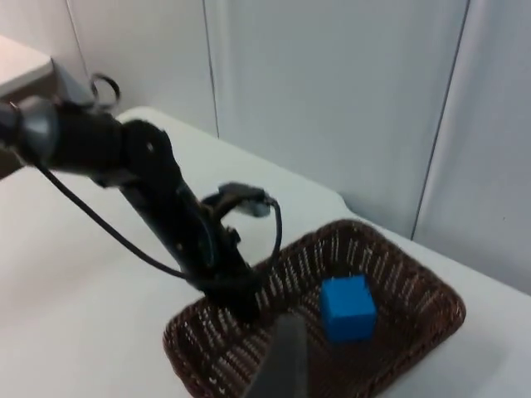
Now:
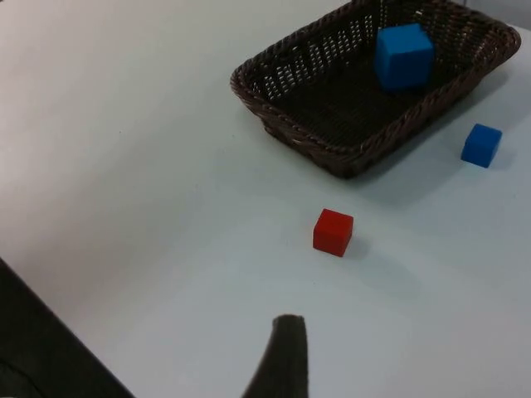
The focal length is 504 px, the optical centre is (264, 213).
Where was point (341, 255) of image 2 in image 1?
out of view
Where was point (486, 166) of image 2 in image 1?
out of view
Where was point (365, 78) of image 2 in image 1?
[313, 318]
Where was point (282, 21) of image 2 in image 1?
hidden
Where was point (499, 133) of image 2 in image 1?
out of view
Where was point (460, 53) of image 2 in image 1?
[408, 299]
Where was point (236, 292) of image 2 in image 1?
out of view
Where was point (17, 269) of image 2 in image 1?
out of view
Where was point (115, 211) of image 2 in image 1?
out of view
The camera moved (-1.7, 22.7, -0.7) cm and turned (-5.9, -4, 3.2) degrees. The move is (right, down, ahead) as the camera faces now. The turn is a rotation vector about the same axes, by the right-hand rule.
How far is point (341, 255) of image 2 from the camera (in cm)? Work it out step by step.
Same point in image 1: out of view, so can't triangulate
Estimated depth ~ 46.7 cm
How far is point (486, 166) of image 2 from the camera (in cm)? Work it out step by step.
Same point in image 1: out of view, so can't triangulate
Estimated depth ~ 53.0 cm
